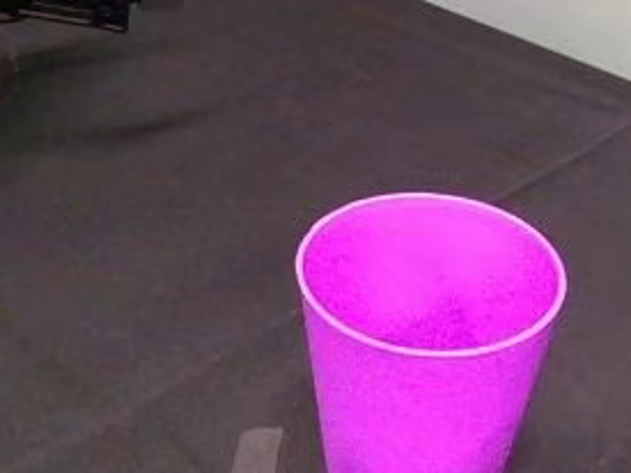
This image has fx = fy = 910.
The spot at pixel column 301, row 47 and the spot at pixel column 258, row 265: distance? Answer in a sentence. In the real scene, the spot at pixel column 301, row 47 and the spot at pixel column 258, row 265 are separated by 21.2 cm, point to point.
Looking at this photo, is the spot at pixel column 301, row 47 farther from the camera than the spot at pixel column 173, row 444? Reply YES or NO. YES
What's the camera's distance to the spot at pixel column 246, row 267? Answer in a sentence. The camera sees the spot at pixel column 246, row 267 at a depth of 34.8 cm.
Could you estimate how far the spot at pixel column 258, row 265 is from the camera? Answer in a sentence. The spot at pixel column 258, row 265 has a depth from the camera of 35.0 cm.
Could you estimate how far the spot at pixel column 24, row 86 is from the camera? Answer in a sentence. Looking through the camera, the spot at pixel column 24, row 86 is about 47.5 cm away.
Is the distance from the camera to the spot at pixel column 581, row 51 smaller than the distance from the camera to the spot at pixel column 235, row 58? Reply YES or NO. NO
